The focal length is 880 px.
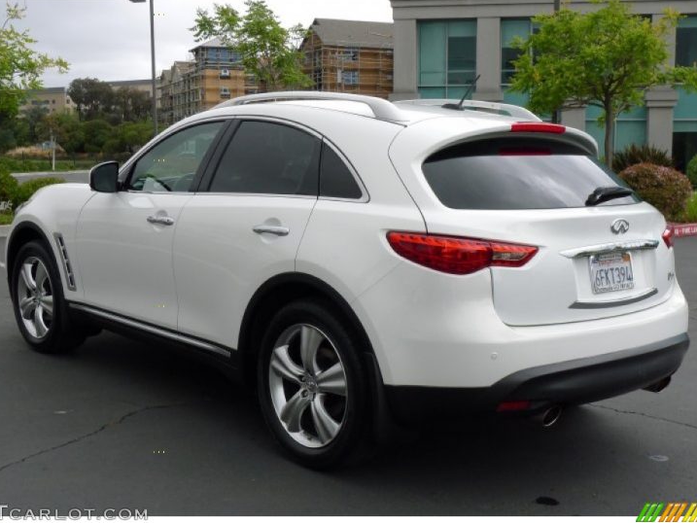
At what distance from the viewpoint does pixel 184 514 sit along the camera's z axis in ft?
12.3

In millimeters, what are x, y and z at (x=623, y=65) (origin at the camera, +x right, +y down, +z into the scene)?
(5857, -4171, 18652)

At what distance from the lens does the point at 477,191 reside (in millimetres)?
3895

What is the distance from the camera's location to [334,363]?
4132 millimetres

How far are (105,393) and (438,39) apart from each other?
34212mm

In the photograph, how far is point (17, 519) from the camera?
3697 mm

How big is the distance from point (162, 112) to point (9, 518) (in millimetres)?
49886

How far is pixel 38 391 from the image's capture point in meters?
5.55

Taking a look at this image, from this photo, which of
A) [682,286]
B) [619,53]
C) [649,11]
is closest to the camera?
[682,286]

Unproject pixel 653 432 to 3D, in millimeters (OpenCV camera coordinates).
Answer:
(1694, 947, 4873)

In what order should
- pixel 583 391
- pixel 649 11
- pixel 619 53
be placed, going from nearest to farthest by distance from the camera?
pixel 583 391 < pixel 619 53 < pixel 649 11

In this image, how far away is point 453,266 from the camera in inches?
143

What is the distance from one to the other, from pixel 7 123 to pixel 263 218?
7533 centimetres

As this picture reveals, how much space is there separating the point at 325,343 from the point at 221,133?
5.13ft

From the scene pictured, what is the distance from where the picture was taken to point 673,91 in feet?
117

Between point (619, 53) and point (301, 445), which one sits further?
point (619, 53)

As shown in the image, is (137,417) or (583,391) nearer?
(583,391)

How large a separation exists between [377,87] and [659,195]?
3224cm

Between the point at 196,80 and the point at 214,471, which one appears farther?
the point at 196,80

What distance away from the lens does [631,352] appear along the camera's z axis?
3.99 meters

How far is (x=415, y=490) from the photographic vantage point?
4037 mm

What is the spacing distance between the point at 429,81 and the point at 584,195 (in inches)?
1348

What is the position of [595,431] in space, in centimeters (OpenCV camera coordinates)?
(137, 94, 488)
